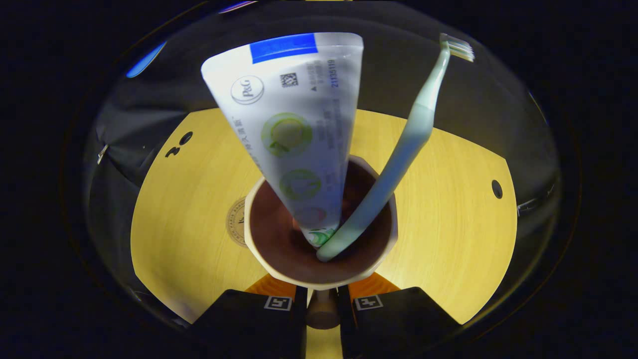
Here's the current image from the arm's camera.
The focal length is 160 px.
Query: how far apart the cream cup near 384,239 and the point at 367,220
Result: around 17mm
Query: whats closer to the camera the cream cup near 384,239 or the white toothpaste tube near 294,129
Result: the white toothpaste tube
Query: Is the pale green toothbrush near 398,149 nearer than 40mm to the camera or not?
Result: no
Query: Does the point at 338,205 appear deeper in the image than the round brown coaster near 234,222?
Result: no
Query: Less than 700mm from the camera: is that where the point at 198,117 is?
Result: yes
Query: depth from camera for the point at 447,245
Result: around 181mm
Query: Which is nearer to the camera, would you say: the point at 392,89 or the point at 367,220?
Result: the point at 367,220
